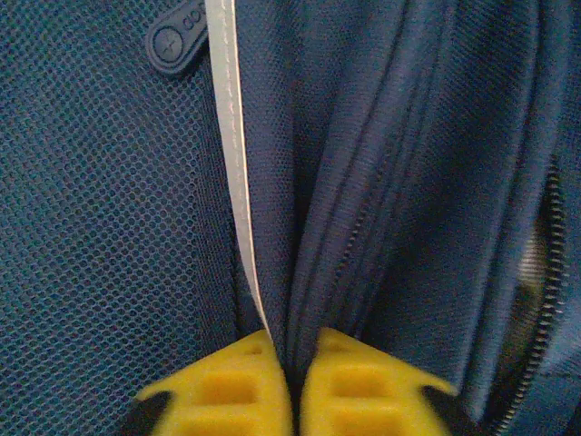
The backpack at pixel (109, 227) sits 106 mm from the camera.
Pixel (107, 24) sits 105 mm from the camera.
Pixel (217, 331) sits 101 mm from the camera.
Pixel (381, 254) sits 105 mm from the camera.
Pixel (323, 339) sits 84 mm from the camera.
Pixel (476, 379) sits 98 mm from the camera.
